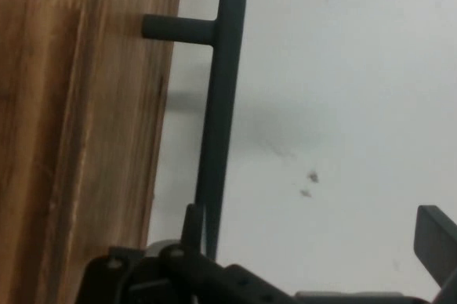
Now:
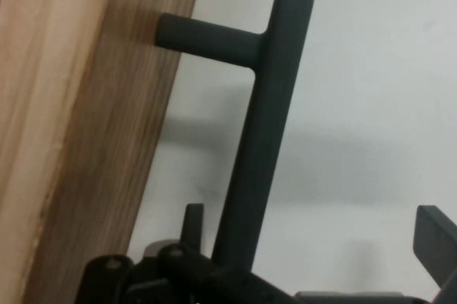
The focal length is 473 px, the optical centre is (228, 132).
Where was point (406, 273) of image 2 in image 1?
[447, 194]
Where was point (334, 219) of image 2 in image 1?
[386, 160]
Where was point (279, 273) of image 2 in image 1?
[348, 206]
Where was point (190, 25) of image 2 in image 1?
moved
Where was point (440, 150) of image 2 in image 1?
out of view
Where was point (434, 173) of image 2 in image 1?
out of view
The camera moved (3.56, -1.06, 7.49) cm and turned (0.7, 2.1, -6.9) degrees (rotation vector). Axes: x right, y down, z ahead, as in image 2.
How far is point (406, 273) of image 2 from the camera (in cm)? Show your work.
Same point in image 1: (447, 194)
Lens distortion: small
Without the rotation = (447, 194) rotated by (-0.7, -2.1, 6.9) degrees = (418, 223)
Parallax in y = 223 - 273 = -50 px
Pixels from centre = 223 - 132 = 91 px
Depth = (focal length * move down - pixels from centre * move ahead) / parallax = (473 * (-1.06) - 91 * 7.49) / (-50) = (-501.38 - 681.59) / (-50) = -1182.97 / (-50) = 23.7 cm
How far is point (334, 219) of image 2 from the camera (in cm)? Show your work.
Same point in image 1: (386, 160)
Lens distortion: small
Without the rotation = (386, 160) rotated by (-0.7, -2.1, 6.9) degrees = (362, 183)
Parallax in y = 183 - 219 = -36 px
Pixels from centre = 183 - 132 = 51 px
Depth = (focal length * move down - pixels from centre * move ahead) / parallax = (473 * (-1.06) - 51 * 7.49) / (-36) = (-501.38 - 381.99) / (-36) = -883.37 / (-36) = 24.5 cm
